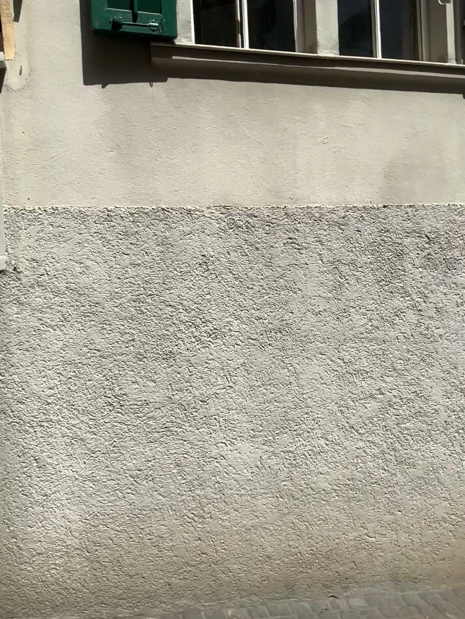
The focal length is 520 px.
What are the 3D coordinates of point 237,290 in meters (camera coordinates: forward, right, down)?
(2.55, 0.02, -0.09)

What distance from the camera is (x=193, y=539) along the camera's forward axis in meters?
2.52

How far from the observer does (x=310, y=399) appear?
105 inches

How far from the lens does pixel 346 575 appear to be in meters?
2.74

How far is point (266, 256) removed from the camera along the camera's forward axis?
8.46 feet

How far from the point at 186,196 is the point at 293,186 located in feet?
1.80

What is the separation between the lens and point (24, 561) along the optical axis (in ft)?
7.60

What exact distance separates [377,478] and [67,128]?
2.34 meters

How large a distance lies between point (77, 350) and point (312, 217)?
52.1 inches

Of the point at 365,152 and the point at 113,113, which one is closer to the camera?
the point at 113,113

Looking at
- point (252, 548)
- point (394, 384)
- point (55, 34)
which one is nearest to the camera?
point (55, 34)

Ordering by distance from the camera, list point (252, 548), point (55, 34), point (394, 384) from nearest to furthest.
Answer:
point (55, 34)
point (252, 548)
point (394, 384)

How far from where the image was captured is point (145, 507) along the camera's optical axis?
2.45 meters

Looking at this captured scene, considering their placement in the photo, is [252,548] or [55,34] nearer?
[55,34]

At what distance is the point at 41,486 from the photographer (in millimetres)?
2326

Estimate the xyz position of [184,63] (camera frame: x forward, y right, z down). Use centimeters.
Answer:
(244, -23, -116)

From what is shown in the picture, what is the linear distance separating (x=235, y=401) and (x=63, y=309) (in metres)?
0.93

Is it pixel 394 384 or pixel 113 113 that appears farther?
pixel 394 384

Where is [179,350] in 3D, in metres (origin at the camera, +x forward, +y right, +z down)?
(2.48, -0.26, 0.21)

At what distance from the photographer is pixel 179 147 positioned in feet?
8.06

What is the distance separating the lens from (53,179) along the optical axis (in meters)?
2.31

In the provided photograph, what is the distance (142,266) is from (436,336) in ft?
5.36

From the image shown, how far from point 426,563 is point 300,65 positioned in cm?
275
